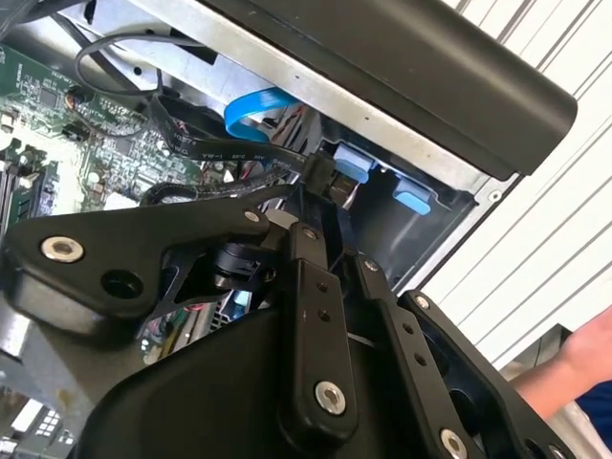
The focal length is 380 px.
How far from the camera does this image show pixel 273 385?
0.072 m

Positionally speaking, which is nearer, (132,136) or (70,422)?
(70,422)

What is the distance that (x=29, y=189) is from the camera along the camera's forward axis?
300mm

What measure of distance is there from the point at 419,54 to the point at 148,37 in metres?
0.132

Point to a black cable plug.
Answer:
(323,172)

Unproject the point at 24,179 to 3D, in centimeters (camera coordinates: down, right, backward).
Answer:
(-3.8, -21.7, -29.0)

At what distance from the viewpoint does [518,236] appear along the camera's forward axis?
356 mm

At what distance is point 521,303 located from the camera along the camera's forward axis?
1.312 feet

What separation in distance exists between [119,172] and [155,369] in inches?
11.07

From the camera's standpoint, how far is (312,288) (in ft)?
0.306

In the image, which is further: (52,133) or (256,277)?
(52,133)

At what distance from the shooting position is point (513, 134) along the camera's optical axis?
136mm

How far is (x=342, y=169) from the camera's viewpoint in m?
0.155

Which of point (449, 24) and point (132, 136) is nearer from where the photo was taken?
point (449, 24)

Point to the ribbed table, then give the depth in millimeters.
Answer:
[564,240], 357 millimeters

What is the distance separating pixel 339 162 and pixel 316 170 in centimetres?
1.5

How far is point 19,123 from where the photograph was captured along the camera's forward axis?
0.289m

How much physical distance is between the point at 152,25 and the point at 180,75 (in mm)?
25

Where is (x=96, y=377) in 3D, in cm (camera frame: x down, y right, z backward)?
(2.5, -3.5, -6.3)
